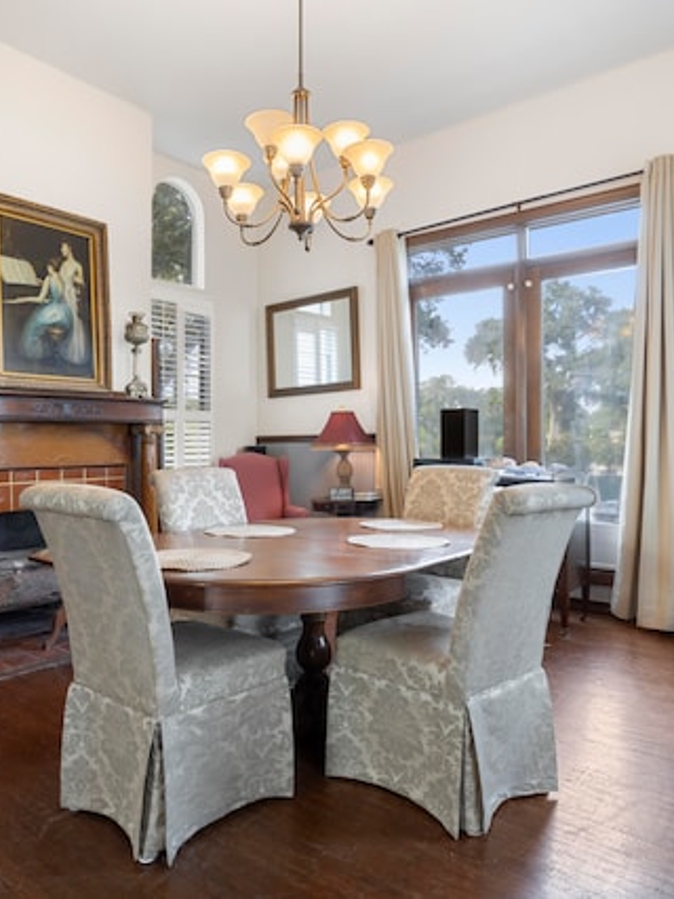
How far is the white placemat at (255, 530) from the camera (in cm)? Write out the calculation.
Endpoints: (205, 531), (295, 530)
True size ≈ 37.0 cm
Apparent size = sqrt((295 - 205)^2 + (531 - 530)^2) = 90 px
Focal length ≈ 670 px
Distance = focal length * true size / apparent size = 670 * 37.0 / 90 = 275.4 cm
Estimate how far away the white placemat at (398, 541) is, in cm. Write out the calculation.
Endpoints: (347, 541), (449, 541)
True size ≈ 35.9 cm
Apparent size = 449 - 347 = 102 px
Distance = focal length * true size / apparent size = 670 * 35.9 / 102 = 235.8 cm
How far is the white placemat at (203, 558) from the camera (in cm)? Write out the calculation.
Endpoints: (157, 558), (251, 558)
True size ≈ 28.2 cm
Apparent size = 251 - 157 = 94 px
Distance = focal length * true size / apparent size = 670 * 28.2 / 94 = 201.0 cm
